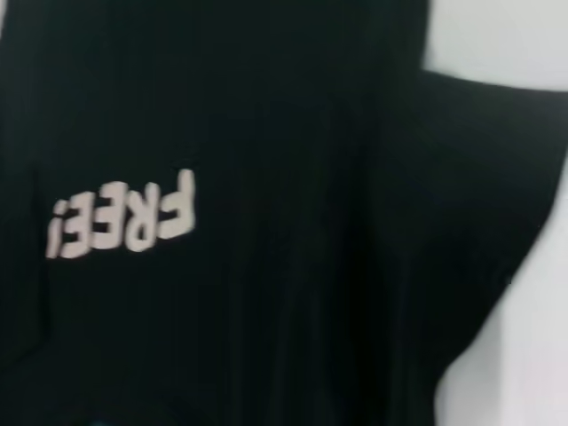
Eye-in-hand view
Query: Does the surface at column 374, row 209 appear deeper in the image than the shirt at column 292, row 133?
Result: No.
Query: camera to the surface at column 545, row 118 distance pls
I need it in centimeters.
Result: Depth: 24.9 centimeters.
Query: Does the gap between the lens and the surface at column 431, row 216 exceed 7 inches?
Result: Yes.
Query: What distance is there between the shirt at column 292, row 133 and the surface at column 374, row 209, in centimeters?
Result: Close to 8.2 centimeters.
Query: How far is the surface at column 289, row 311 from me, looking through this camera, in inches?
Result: About 12.2 inches from the camera.
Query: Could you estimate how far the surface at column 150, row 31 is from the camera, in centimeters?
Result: The depth is 45.8 centimeters.
